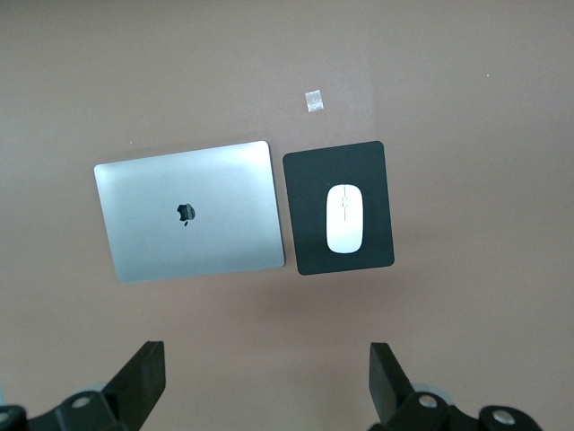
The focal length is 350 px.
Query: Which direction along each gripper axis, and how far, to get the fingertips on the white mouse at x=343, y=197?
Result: 0.098 meters to the right / 0.063 meters up / 0.409 meters forward
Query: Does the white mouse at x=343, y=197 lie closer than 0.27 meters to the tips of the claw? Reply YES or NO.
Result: NO
